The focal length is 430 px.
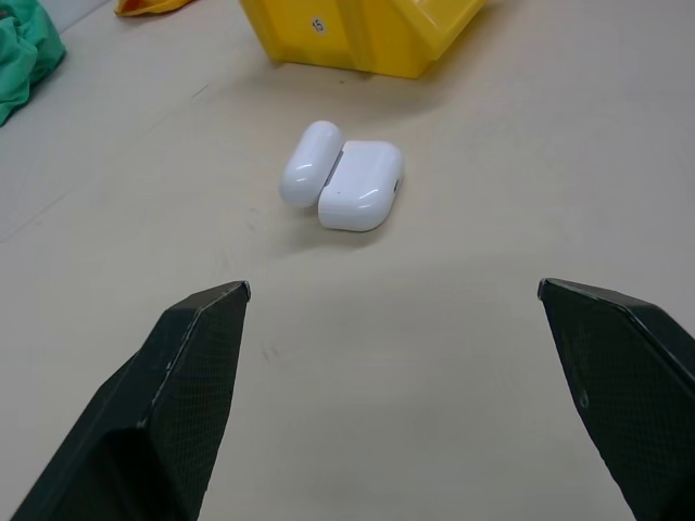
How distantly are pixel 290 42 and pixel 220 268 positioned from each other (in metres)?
0.197

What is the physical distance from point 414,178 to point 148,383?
20.2 centimetres

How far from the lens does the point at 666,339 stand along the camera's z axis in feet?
0.213

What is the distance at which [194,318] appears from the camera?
71 mm

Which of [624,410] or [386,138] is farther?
[386,138]

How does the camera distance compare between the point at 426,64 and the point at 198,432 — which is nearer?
the point at 198,432

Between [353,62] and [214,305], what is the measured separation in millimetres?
270

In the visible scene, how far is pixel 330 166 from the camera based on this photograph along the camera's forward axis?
8.74 inches

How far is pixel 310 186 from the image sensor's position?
0.214 metres

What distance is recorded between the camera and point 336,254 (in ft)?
0.723

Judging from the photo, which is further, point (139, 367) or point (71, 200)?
point (71, 200)

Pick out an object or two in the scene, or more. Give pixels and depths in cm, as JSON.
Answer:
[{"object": "open case", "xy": [345, 179], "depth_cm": 21.8}]

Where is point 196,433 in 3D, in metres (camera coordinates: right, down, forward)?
(-0.023, 0.027, 0.069)

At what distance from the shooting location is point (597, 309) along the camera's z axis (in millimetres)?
78

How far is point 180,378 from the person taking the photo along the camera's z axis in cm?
6.4

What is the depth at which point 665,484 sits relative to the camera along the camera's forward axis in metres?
0.063

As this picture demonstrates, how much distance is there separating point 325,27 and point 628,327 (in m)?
0.285

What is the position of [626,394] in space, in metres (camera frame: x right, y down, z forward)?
(0.048, 0.022, 0.071)
